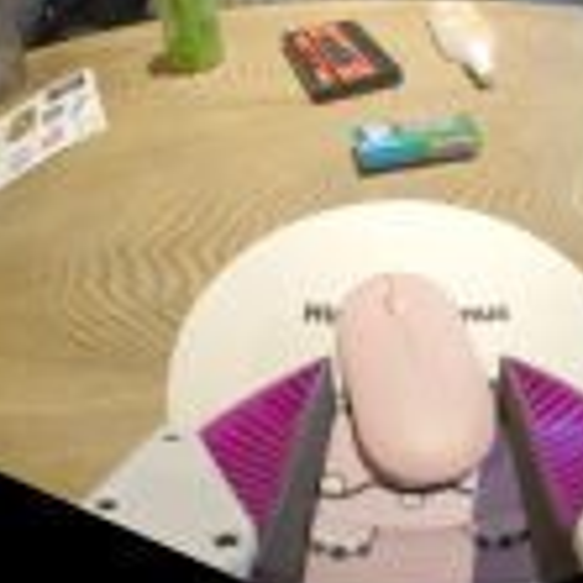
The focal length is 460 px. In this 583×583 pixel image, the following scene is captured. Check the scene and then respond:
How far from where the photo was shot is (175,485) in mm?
93

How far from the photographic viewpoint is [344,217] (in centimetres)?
26.9

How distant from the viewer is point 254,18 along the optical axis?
1.498 ft

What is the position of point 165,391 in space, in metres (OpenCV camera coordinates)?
(-0.067, 0.053, 0.228)

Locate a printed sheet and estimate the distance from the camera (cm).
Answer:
(18, 139), 38.8 cm

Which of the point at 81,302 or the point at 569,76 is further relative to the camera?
the point at 569,76

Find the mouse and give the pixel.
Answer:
(412, 401)

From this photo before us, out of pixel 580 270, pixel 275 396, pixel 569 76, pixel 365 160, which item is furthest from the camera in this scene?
pixel 569 76

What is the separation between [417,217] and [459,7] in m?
0.295

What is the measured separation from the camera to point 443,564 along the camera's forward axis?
0.486 ft

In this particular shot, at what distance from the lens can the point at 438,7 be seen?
0.394 m

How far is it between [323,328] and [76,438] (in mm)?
151

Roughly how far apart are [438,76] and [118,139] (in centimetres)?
28.3

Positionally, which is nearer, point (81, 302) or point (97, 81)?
point (81, 302)

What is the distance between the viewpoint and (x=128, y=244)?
0.286 metres

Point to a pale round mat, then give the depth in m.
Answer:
(307,302), 0.241 m

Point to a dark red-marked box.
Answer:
[338,60]

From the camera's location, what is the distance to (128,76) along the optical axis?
0.419 meters

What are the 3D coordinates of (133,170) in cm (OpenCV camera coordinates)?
(-12.3, -8.4, 32.8)

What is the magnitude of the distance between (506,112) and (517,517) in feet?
0.962

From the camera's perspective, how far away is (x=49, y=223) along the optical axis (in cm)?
31.0
